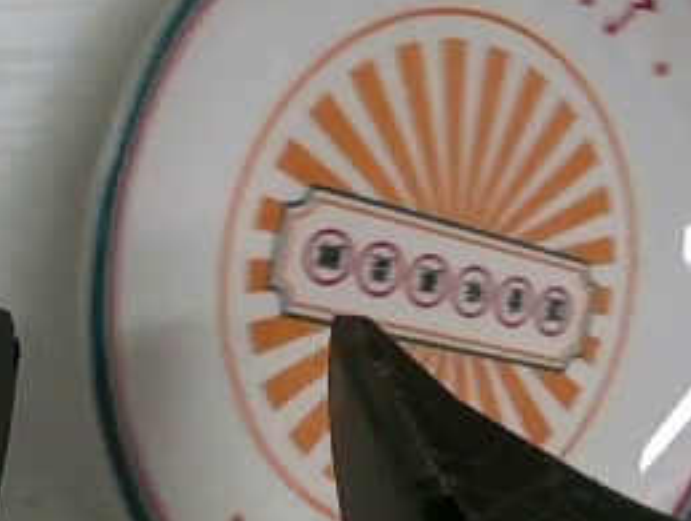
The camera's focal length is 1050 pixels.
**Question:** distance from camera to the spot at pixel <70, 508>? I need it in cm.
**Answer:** 19.6 cm.

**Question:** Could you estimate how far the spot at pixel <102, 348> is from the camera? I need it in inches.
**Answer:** 7.3 in.

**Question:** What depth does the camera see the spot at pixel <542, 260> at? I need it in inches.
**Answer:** 10.1 in.

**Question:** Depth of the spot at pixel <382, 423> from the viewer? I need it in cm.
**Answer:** 10.3 cm.

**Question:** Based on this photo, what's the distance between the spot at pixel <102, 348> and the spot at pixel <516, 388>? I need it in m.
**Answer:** 0.111 m.

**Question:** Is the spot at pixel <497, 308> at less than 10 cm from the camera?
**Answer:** No.

